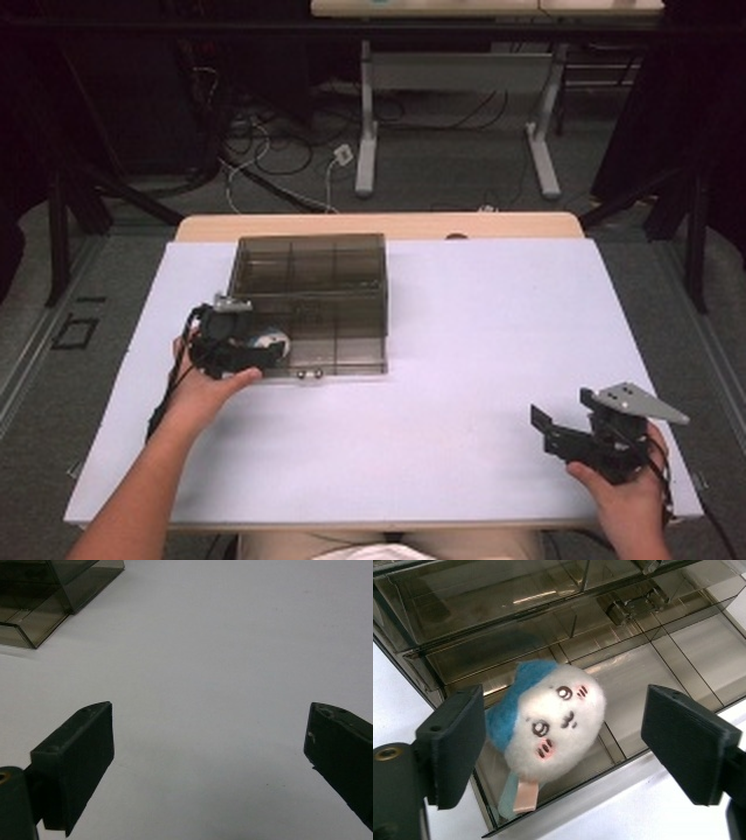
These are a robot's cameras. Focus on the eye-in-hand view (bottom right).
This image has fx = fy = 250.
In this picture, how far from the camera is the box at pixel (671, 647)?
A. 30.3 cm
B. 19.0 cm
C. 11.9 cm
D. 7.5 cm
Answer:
B.
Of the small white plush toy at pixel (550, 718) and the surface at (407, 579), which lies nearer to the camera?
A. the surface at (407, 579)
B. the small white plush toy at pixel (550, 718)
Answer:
A.
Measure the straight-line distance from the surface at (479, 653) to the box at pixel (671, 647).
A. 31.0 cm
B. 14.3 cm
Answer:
B.
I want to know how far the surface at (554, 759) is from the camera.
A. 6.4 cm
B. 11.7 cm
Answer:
B.
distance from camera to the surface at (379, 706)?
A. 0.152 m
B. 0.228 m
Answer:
A.
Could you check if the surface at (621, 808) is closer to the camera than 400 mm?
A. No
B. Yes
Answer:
B.
